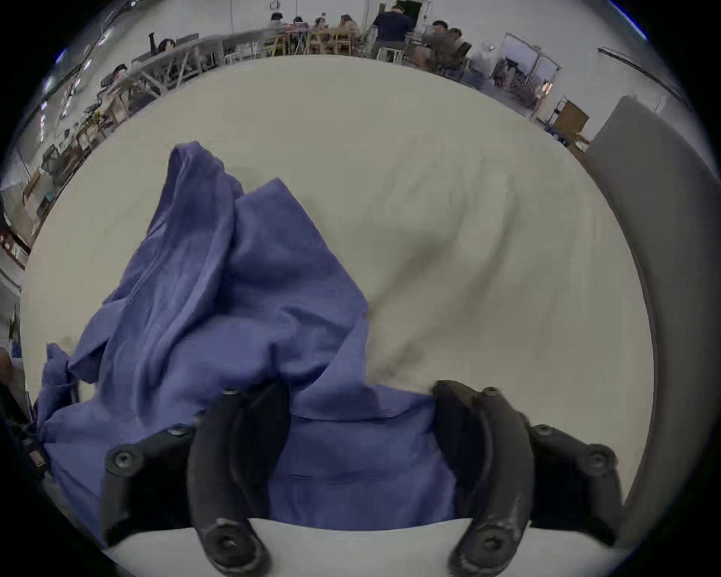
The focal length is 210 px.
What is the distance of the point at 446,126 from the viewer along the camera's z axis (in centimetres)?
26.2

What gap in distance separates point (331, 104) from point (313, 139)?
13.0 centimetres

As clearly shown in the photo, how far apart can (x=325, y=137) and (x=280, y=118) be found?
97 mm

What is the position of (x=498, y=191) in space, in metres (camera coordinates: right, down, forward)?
(0.163, -0.115, 0.201)

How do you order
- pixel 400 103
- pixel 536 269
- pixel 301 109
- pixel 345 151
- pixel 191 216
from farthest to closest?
pixel 400 103 → pixel 301 109 → pixel 345 151 → pixel 536 269 → pixel 191 216

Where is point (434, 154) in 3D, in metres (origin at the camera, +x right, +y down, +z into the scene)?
(0.088, -0.159, 0.211)

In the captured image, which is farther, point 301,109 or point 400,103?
point 400,103

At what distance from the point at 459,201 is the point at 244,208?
18.4cm

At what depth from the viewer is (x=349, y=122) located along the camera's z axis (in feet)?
0.73

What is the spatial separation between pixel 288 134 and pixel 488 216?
0.24 m

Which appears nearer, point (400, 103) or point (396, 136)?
point (396, 136)

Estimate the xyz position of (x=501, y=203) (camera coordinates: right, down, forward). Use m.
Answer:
(0.156, -0.094, 0.191)

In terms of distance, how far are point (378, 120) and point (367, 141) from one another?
0.08m

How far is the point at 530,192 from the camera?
0.22 metres

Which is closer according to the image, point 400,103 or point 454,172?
point 454,172

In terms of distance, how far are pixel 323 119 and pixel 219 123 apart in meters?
0.17

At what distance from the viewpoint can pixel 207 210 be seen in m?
0.10

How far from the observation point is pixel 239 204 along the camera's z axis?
0.10 metres

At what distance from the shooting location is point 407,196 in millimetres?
175

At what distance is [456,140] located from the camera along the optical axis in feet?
0.79

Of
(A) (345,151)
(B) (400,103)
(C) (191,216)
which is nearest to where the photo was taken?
(C) (191,216)

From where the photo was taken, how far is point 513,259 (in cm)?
16.4

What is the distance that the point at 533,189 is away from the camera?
0.23 metres
